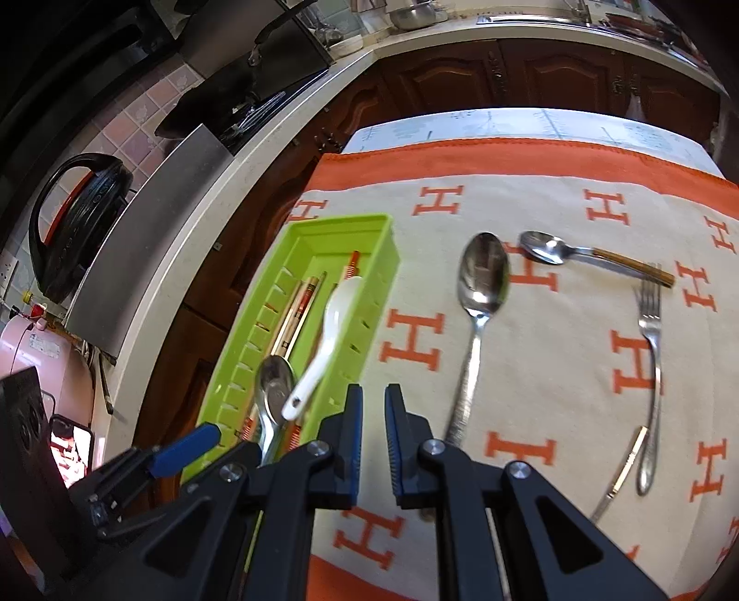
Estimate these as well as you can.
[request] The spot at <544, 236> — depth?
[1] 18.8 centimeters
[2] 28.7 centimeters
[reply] 1
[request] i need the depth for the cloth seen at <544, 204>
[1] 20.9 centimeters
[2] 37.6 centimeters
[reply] 1
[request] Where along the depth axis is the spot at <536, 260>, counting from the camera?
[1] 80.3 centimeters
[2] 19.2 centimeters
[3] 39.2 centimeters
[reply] 2
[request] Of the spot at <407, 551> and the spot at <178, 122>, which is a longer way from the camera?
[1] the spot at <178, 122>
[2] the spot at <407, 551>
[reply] 1
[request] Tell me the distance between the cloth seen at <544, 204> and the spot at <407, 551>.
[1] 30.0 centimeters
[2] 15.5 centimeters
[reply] 1
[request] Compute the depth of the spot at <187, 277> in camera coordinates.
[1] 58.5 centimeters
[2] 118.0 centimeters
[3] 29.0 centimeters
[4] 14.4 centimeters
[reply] 3
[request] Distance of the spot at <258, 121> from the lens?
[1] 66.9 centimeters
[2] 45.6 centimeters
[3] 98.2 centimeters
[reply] 2
